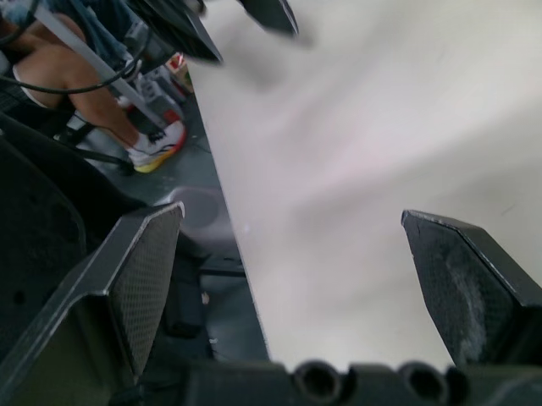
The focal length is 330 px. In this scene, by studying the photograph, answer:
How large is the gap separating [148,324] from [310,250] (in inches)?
4.14

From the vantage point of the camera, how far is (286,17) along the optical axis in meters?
0.224

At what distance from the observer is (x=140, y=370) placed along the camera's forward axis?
0.069 m

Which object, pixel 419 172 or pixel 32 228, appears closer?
pixel 419 172

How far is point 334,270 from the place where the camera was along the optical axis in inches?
6.10

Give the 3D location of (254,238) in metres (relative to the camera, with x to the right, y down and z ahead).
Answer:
(-0.007, 0.022, 0.189)

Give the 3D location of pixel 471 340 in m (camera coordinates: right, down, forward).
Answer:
(0.043, 0.030, 0.069)

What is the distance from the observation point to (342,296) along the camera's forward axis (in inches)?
5.76

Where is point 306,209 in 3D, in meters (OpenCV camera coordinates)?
(0.021, 0.005, 0.178)

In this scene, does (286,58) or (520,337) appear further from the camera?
(286,58)

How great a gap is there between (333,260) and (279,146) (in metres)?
0.081

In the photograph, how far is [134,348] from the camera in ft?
0.220

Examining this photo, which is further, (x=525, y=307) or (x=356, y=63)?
(x=356, y=63)

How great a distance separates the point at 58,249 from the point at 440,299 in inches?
9.87

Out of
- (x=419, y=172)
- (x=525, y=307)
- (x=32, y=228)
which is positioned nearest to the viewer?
(x=525, y=307)

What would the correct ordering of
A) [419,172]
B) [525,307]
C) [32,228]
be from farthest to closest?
1. [32,228]
2. [419,172]
3. [525,307]

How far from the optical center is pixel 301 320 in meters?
0.155

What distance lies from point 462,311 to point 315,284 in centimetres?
9.0

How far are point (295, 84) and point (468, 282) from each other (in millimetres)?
175

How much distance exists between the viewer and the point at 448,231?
7.8 centimetres

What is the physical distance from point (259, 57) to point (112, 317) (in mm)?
223

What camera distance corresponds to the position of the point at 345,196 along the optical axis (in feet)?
0.554

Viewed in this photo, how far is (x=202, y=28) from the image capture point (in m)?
0.191
